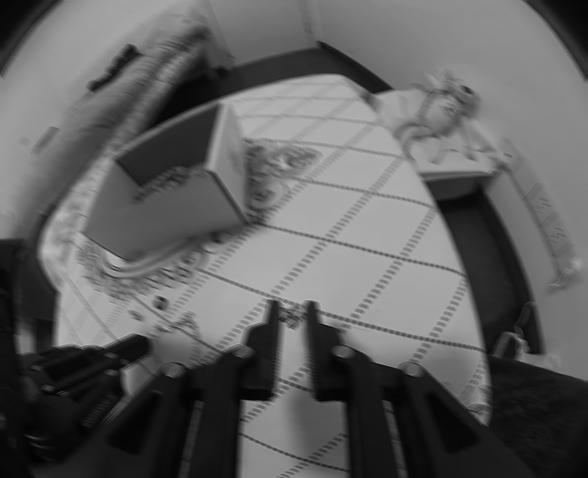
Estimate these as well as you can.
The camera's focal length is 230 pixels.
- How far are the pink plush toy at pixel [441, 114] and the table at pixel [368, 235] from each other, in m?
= 0.637
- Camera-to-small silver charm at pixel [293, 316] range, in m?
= 0.163
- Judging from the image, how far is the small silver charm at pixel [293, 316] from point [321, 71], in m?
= 1.687
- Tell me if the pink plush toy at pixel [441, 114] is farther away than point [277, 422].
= Yes
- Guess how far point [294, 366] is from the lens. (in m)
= 0.147
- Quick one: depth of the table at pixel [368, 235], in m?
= 0.178
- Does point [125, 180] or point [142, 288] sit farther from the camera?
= point [125, 180]
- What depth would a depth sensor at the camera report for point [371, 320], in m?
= 0.150
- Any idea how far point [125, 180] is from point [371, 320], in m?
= 0.335
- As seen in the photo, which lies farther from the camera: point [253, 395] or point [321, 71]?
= point [321, 71]
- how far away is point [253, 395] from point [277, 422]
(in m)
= 0.104
